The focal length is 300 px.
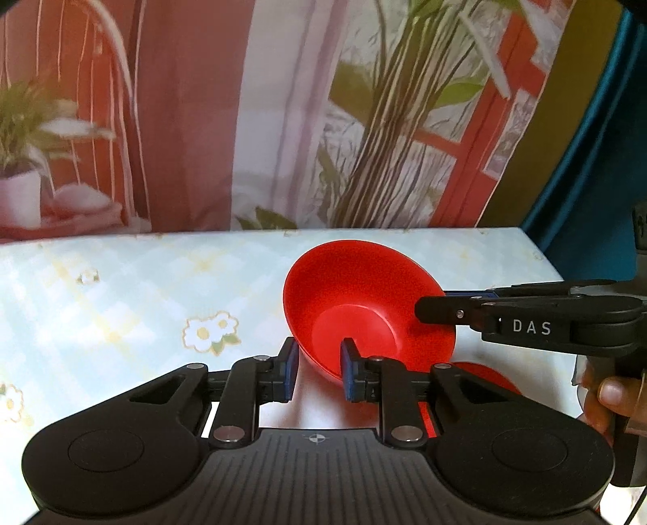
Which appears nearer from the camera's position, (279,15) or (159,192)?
(279,15)

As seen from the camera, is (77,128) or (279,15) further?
(77,128)

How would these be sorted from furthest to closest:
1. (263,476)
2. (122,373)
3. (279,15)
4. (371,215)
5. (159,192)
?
(371,215), (159,192), (279,15), (122,373), (263,476)

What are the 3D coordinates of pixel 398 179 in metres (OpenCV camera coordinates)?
(0.106, -0.125, 0.379)

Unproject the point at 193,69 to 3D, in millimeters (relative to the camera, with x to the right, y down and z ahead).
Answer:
(-123, -202, 230)

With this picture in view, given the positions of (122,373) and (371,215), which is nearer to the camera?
(122,373)

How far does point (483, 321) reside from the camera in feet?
0.50

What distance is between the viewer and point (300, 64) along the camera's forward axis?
0.25 m

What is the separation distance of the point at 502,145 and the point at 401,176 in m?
0.17

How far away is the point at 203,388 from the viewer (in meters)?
0.09

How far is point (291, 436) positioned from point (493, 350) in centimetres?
27.9

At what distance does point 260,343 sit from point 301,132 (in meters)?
0.23

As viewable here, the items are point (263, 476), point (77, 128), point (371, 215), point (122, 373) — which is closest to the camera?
point (263, 476)

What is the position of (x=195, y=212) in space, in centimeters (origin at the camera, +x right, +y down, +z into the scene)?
(-15.9, -7.9, 36.4)

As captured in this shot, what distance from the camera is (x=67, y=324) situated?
191 mm

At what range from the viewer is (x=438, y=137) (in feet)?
1.11

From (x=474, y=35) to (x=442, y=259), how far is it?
287 millimetres

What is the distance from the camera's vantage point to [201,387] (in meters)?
0.09

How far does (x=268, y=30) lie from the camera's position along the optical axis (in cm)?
21.7

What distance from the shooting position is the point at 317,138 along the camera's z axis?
321 mm

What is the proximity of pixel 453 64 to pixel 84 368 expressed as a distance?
18.46 inches

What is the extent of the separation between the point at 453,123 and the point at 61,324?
18.80 inches

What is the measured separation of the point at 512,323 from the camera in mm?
134
